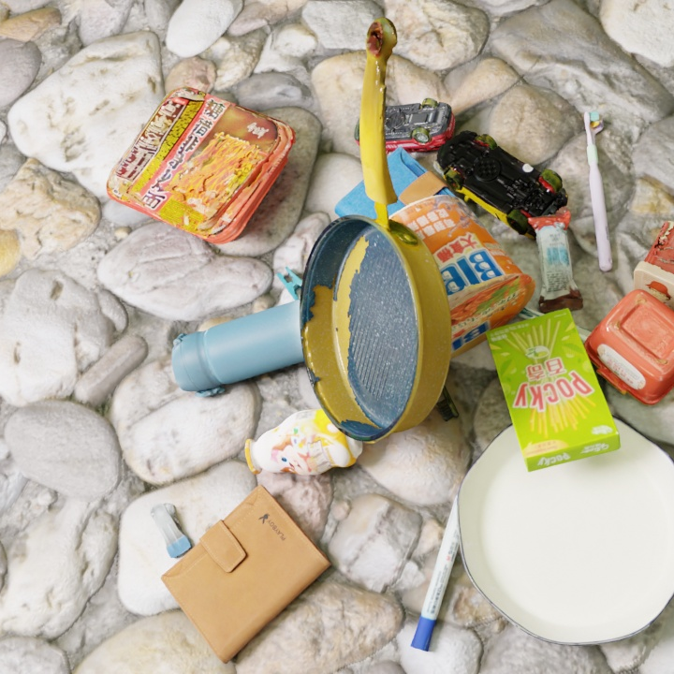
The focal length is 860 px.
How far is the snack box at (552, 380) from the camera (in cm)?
78.8
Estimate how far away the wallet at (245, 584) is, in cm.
81.0
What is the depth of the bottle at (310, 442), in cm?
83.1
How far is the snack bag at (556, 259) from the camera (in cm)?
86.4
